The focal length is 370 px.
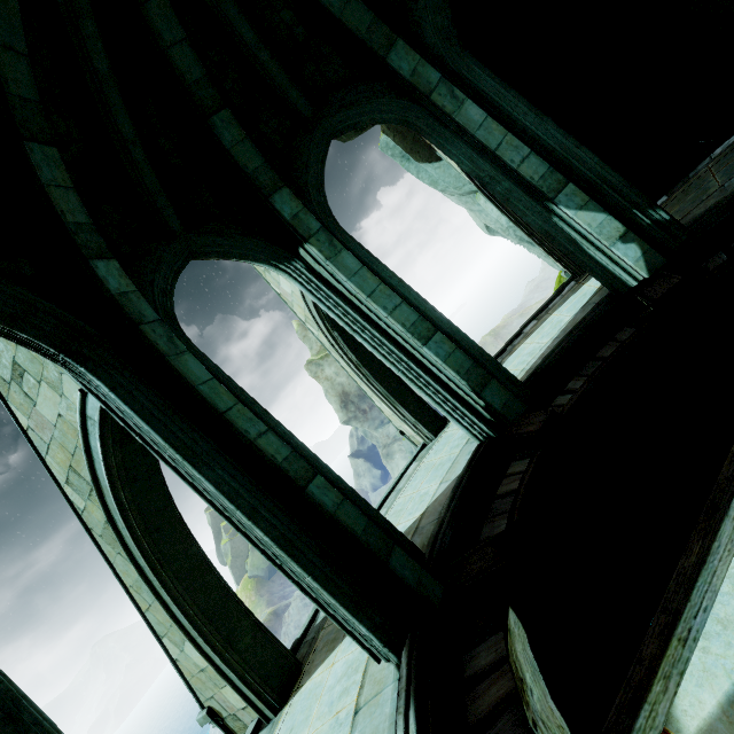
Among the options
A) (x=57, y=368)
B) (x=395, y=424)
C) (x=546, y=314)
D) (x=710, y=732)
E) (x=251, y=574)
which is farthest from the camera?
(x=251, y=574)

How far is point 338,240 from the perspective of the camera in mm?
6387

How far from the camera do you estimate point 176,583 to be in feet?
17.1

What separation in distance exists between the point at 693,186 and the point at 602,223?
3.11 m

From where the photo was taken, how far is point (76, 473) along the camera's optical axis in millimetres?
5051

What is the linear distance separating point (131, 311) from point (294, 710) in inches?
218

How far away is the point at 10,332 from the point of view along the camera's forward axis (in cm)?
371

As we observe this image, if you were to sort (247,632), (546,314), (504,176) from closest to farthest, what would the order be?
(247,632) < (504,176) < (546,314)

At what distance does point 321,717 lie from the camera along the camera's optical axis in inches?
166

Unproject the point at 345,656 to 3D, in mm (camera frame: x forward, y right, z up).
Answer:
(4805, -278, -3791)

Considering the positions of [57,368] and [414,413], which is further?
[414,413]

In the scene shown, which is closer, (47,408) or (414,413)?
(47,408)

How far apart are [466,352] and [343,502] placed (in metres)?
3.40

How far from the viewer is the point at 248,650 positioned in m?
5.41

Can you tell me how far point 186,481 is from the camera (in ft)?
13.7

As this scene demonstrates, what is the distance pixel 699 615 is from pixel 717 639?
0.36 m

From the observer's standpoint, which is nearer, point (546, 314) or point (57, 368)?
point (57, 368)

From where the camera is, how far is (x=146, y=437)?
4113 millimetres

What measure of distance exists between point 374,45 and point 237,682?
32.1 ft

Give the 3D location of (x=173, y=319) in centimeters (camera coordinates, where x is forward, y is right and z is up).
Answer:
(516, -272, 67)

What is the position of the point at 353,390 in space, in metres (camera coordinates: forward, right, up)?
(51.53, -1.85, -3.30)

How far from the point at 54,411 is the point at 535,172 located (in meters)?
7.77

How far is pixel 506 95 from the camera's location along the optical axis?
587 centimetres
